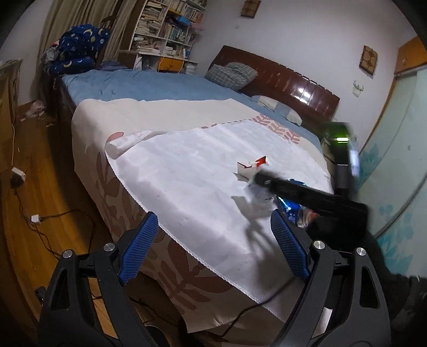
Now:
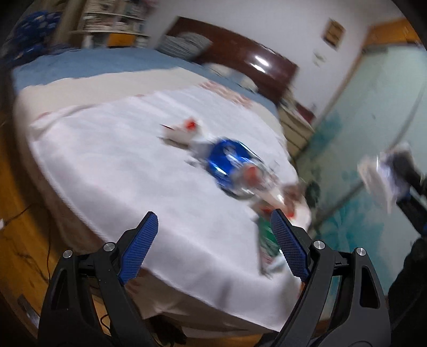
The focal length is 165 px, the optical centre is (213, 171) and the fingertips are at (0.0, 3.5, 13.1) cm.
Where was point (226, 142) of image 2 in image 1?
[291, 181]
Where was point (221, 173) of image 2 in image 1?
[286, 208]
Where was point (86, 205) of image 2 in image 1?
[179, 228]
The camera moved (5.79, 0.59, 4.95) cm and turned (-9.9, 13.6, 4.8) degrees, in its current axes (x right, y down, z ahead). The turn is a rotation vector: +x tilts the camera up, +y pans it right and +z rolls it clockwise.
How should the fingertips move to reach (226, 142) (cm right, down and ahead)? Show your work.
Same point in image 1: (291, 181)
Lens distortion: too large to triangulate
Depth ≈ 28.4 cm
Right of the camera = (x − centre x) × depth ÷ focal length = (226 − 213) × 28.4 ÷ 165 = 2.2 cm
Down from the camera = (y − centre y) × depth ÷ focal length = (142 − 171) × 28.4 ÷ 165 = -5.0 cm
Offset = (right, down, depth) − fingertips = (2.2, -5.0, 28.4) − (0.0, 3.5, 13.1) = (2.2, -8.5, 15.3) cm
If I closed now, would that point be between the fingertips? no
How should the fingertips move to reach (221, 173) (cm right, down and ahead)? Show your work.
Same point in image 1: (286, 208)
Lens distortion: too large to triangulate
Depth ≈ 25.7 cm
Right of the camera = (x − centre x) × depth ÷ focal length = (221 − 213) × 25.7 ÷ 165 = 1.2 cm
Down from the camera = (y − centre y) × depth ÷ focal length = (173 − 171) × 25.7 ÷ 165 = 0.3 cm
Offset = (right, down, depth) − fingertips = (1.2, 0.3, 25.7) − (0.0, 3.5, 13.1) = (1.2, -3.2, 12.6) cm
If I closed now, would that point be between the fingertips? no
